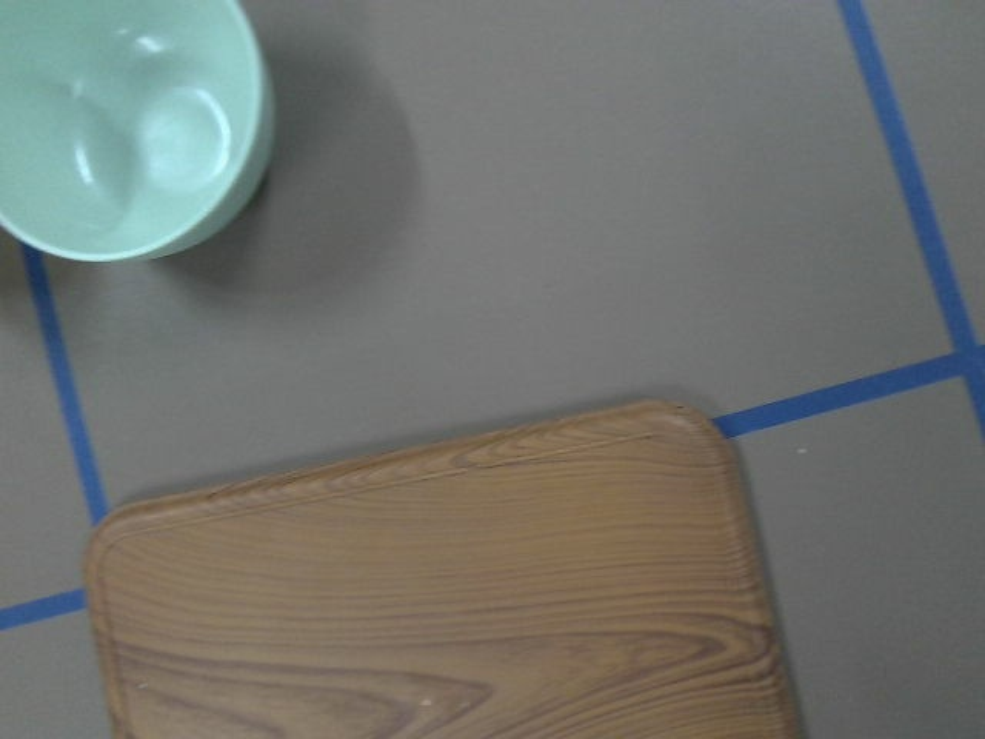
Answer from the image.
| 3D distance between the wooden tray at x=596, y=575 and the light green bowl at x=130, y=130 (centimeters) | 29.9 |
